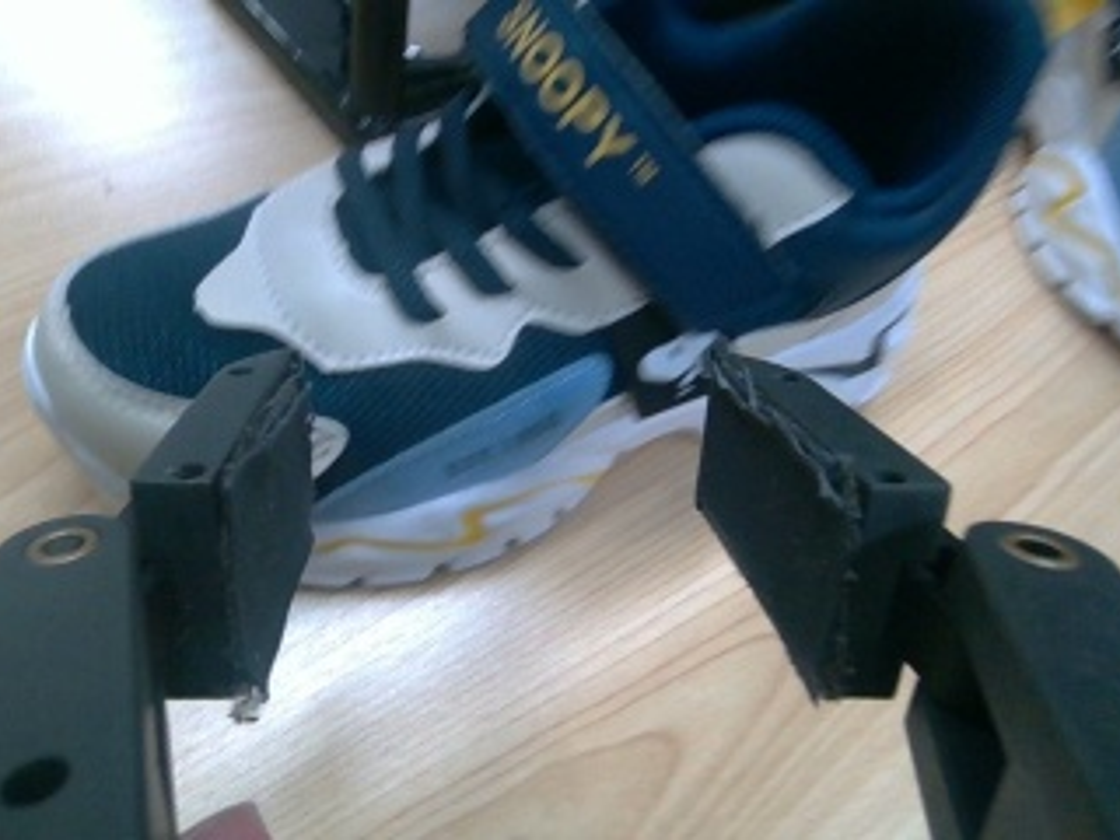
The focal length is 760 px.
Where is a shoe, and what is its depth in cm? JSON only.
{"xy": [701, 169], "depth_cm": 12.7}
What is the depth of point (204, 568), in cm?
7.6
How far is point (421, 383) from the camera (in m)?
0.138
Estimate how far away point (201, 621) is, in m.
0.078
